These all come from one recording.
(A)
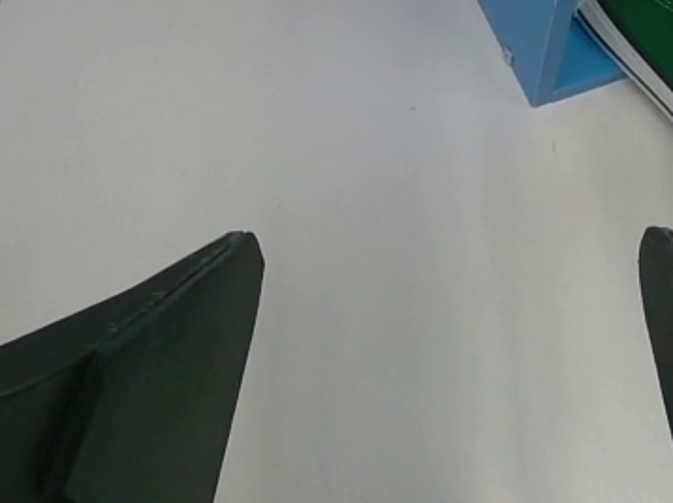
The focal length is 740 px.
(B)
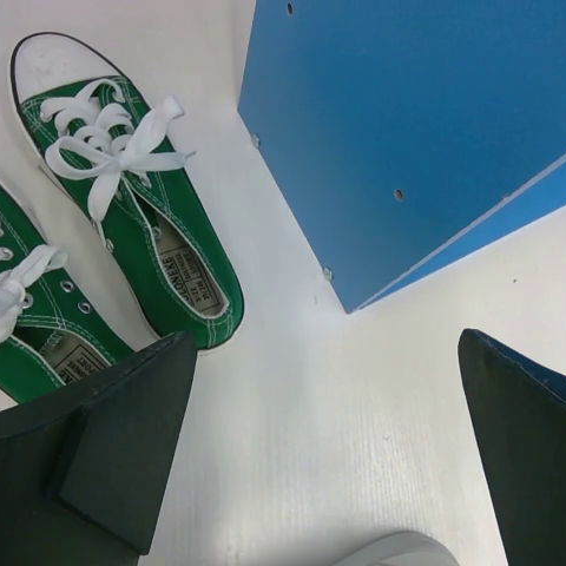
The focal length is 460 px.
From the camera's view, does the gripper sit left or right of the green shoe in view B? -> right
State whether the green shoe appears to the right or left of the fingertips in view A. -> right
